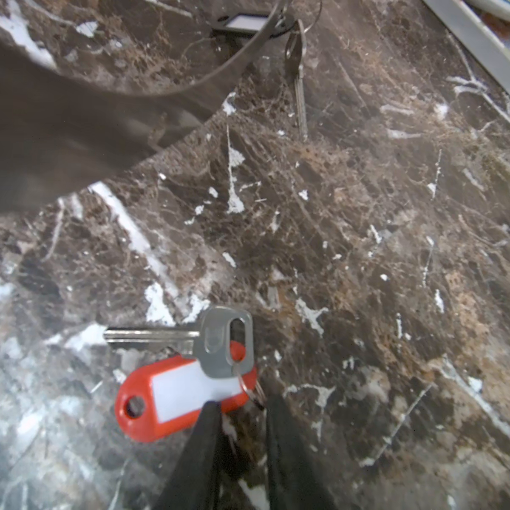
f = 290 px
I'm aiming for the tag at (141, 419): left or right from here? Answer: The side of the gripper that the tag at (141, 419) is on is the left.
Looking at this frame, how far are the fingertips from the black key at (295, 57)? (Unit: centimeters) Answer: The gap from the gripper tips to the black key at (295, 57) is around 17.3 centimeters.
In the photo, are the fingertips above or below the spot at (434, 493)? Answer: The fingertips appear above the spot at (434, 493) in the photo.
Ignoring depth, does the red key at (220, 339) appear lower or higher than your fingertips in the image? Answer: In the image, the red key at (220, 339) appears higher than the fingertips.
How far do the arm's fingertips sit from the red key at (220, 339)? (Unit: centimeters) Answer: Measured at the fingertips, my distance to the red key at (220, 339) is 2.4 centimeters.
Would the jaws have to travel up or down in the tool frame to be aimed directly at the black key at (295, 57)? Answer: In the gripper frame, pointing straight at the black key at (295, 57) requires the gripper to move up.
